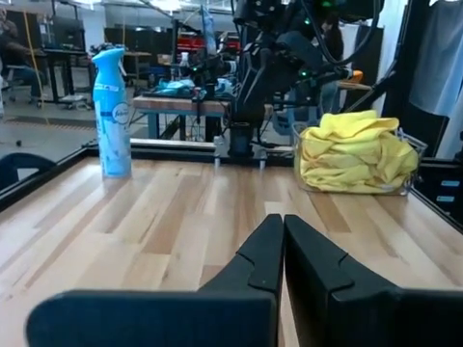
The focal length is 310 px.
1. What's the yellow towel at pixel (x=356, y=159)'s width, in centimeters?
16
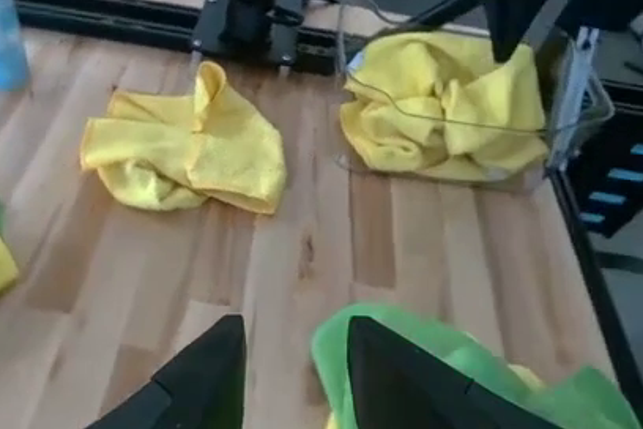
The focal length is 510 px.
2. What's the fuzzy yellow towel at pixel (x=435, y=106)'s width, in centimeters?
20
